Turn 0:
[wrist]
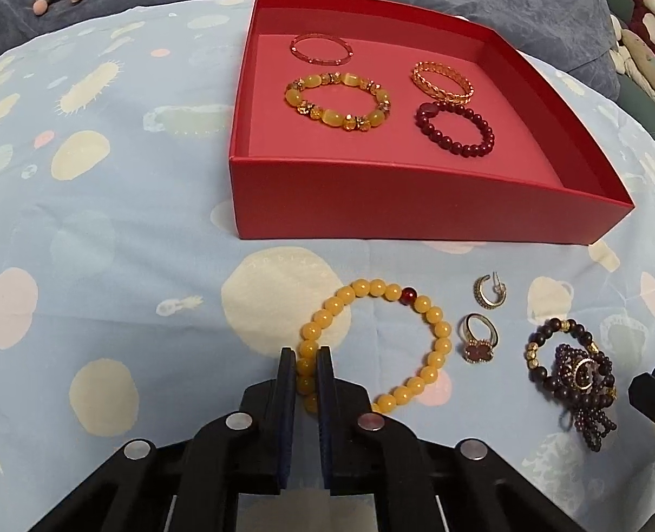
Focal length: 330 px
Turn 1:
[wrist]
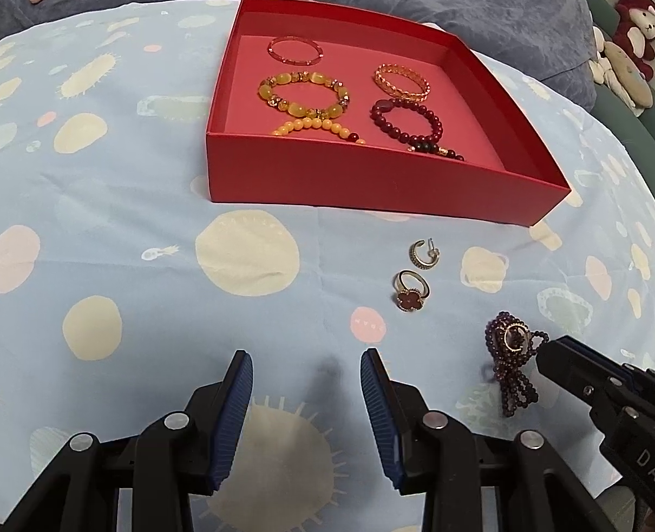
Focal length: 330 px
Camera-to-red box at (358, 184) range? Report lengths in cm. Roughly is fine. 17cm
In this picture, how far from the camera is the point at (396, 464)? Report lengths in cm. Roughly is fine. 7cm
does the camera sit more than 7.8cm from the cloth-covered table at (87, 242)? yes
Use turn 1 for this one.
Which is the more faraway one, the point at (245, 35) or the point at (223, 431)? the point at (245, 35)
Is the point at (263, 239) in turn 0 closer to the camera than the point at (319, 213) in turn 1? yes
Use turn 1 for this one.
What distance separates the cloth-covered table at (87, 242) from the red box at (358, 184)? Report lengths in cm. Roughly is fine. 15cm
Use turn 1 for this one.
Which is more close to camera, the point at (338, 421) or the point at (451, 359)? the point at (338, 421)
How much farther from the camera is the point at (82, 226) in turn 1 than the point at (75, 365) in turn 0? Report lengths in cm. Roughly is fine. 4cm
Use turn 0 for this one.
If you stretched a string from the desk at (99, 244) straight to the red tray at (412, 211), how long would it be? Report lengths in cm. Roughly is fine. 15cm
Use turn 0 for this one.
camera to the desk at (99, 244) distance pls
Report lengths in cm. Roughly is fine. 13cm
